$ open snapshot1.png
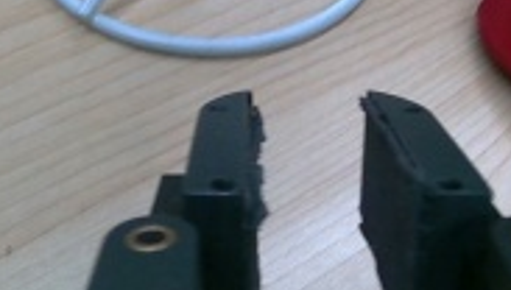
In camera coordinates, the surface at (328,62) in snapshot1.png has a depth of 7.8 inches.
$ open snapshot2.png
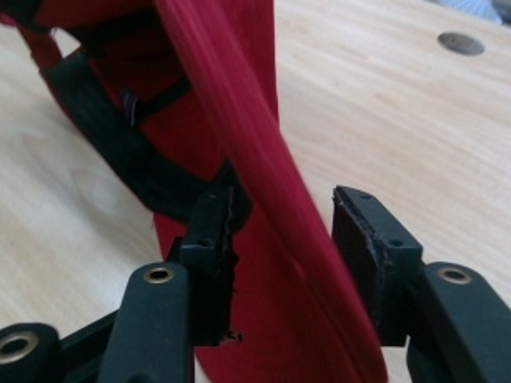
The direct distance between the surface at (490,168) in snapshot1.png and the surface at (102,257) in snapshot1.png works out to 5.5 inches.
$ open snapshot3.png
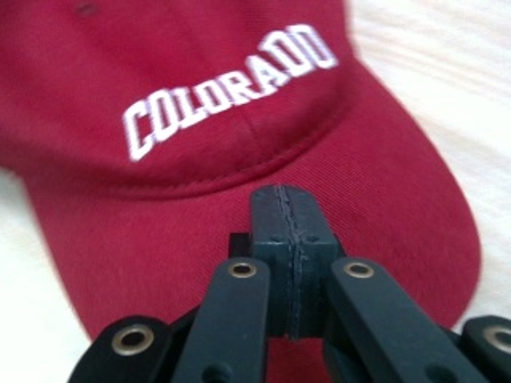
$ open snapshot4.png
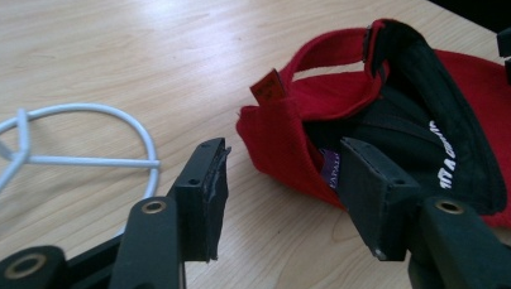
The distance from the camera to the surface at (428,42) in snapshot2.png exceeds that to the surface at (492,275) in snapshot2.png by 7.1 inches.
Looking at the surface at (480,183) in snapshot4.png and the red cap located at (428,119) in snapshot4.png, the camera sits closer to the surface at (480,183) in snapshot4.png.
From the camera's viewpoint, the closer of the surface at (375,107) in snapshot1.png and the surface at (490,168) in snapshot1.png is the surface at (375,107) in snapshot1.png.
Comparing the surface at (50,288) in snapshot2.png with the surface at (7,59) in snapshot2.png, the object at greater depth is the surface at (7,59) in snapshot2.png.
